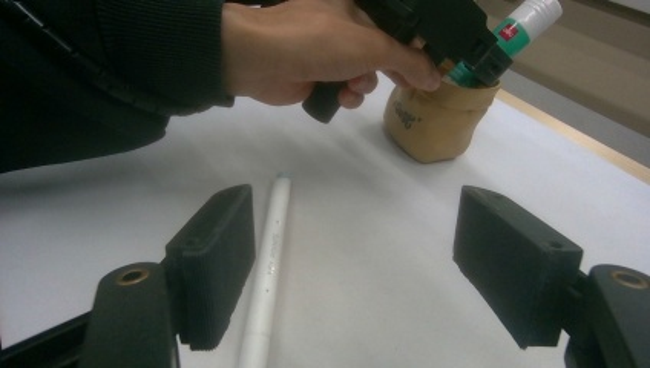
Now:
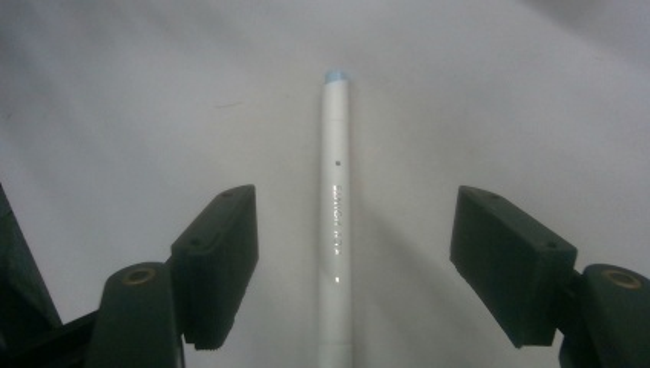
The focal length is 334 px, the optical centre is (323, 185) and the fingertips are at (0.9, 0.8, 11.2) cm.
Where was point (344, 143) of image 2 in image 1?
[283, 211]
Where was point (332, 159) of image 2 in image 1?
[273, 219]
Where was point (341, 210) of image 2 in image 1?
[275, 249]
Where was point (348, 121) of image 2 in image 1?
[288, 201]
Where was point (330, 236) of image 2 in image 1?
[265, 263]
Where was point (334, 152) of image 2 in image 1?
[276, 215]
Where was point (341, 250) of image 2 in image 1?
[272, 272]
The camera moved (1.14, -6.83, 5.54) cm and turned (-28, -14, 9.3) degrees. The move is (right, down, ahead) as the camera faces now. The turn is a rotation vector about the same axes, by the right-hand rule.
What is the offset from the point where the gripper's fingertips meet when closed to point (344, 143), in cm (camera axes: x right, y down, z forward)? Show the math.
Match in image 1: (283, 211)
Lens distortion: small
Corrected for the turn = (283, 211) rotated by (28, 14, -9.3) degrees = (357, 39)
Shift in y = 39 - 143 = -104 px
Pixels from centre = 39 - 185 = -146 px
Depth = (focal length * move down - pixels from centre * move ahead) / shift = (334 * (-6.83) - (-146) * 5.54) / (-104) = (-2281.22 - (-808.84)) / (-104) = -1472.38 / (-104) = 14.2 cm
Right of the camera = (x - centre x) * depth / focal length = (344 - 323) * 14.2 / 334 = 0.9 cm
Down from the camera = (y - centre y) * depth / focal length = (143 - 185) * 14.2 / 334 = -1.8 cm
Offset = (right, down, depth) - fingertips = (0.9, -1.8, 14.2) - (0.9, 0.8, 11.2) = (0.0, -2.6, 3.0) cm
Between the fingers? no
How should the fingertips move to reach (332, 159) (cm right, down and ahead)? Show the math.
Match in image 1: (273, 219)
Lens distortion: small
Corrected for the turn = (273, 219) rotated by (28, 14, -9.3) degrees = (348, 50)
Shift in y = 50 - 159 = -109 px
Pixels from centre = 50 - 185 = -135 px
Depth = (focal length * move down - pixels from centre * move ahead) / shift = (334 * (-6.83) - (-135) * 5.54) / (-109) = (-2281.22 - (-747.9)) / (-109) = -1533.32 / (-109) = 14.1 cm
Right of the camera = (x - centre x) * depth / focal length = (332 - 323) * 14.1 / 334 = 0.4 cm
Down from the camera = (y - centre y) * depth / focal length = (159 - 185) * 14.1 / 334 = -1.1 cm
Offset = (right, down, depth) - fingertips = (0.4, -1.1, 14.1) - (0.9, 0.8, 11.2) = (-0.5, -1.9, 2.9) cm
Between the fingers? no
